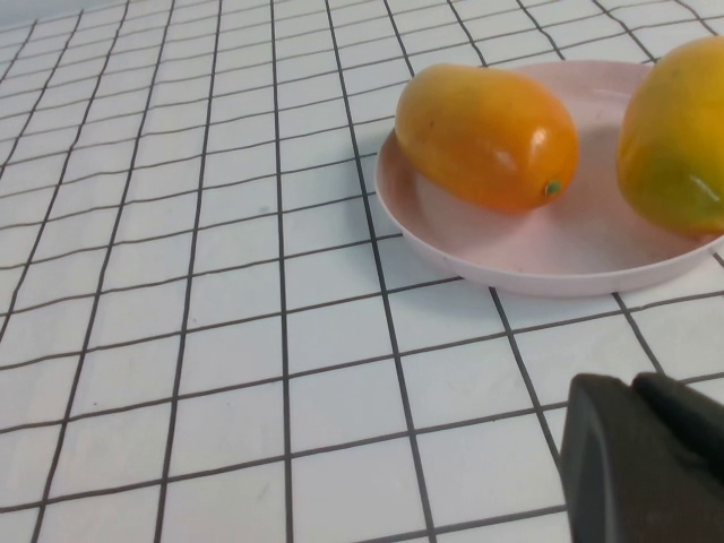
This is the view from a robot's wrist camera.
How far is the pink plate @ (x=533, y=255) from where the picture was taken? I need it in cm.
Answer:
30.7
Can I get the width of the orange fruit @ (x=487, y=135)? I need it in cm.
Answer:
6.3
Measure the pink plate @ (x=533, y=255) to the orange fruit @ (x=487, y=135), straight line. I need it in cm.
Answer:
5.7
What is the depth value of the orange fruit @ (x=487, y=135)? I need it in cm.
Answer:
29.7
